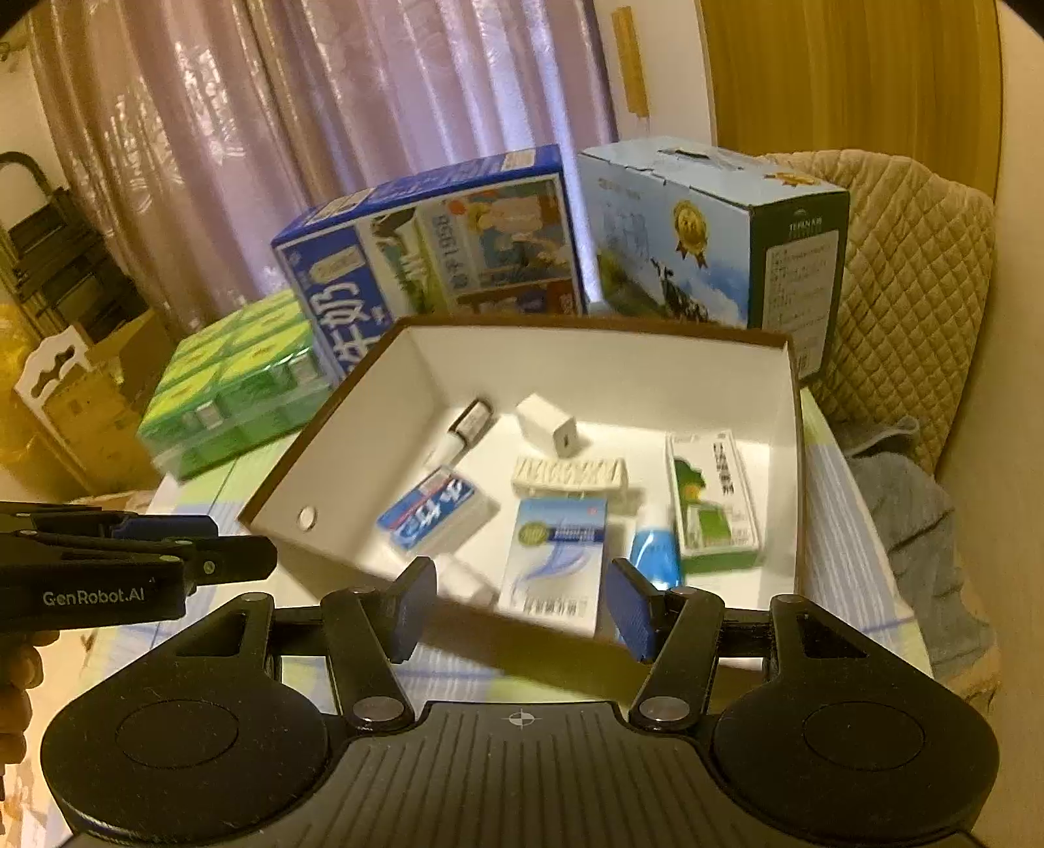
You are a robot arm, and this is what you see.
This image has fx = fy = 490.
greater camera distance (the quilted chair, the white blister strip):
quilted chair
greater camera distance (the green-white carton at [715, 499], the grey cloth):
grey cloth
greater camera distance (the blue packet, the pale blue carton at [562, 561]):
blue packet
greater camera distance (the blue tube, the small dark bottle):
small dark bottle
